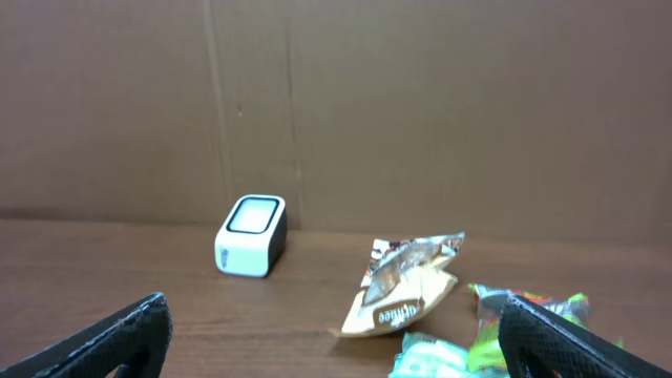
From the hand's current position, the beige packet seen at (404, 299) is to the right.
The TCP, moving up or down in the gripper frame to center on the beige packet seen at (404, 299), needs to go 0.209 meters down.
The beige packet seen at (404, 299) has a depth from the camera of 0.392 meters.
